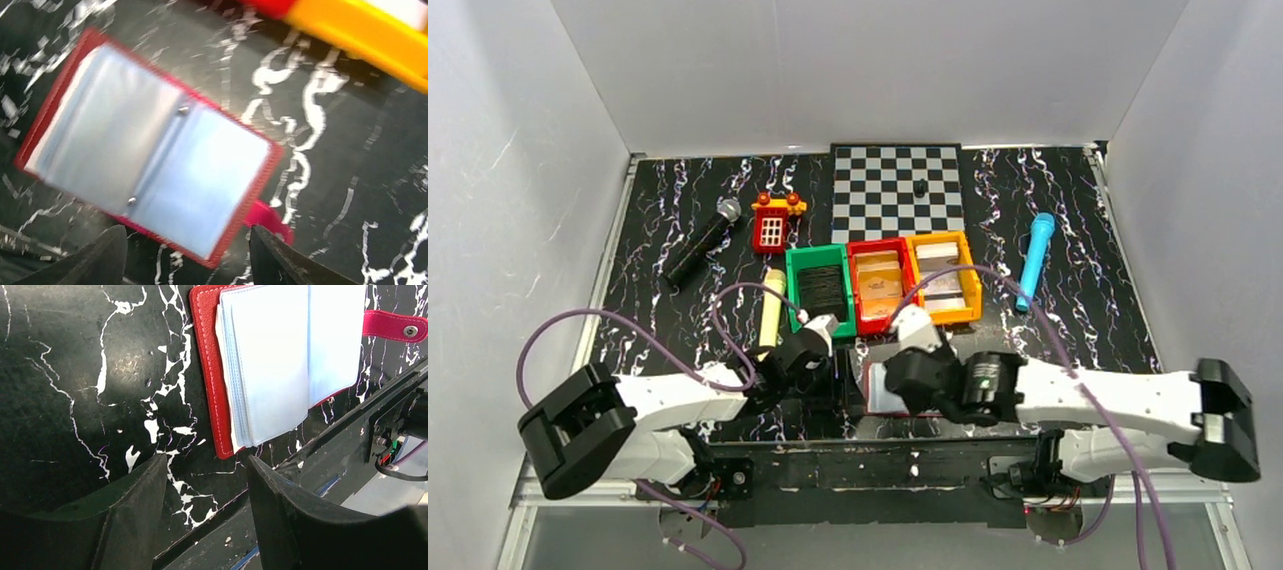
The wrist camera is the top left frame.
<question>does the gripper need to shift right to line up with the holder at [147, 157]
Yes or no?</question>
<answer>no</answer>
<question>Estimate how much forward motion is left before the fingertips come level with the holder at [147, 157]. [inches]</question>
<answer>around 3.3 in</answer>
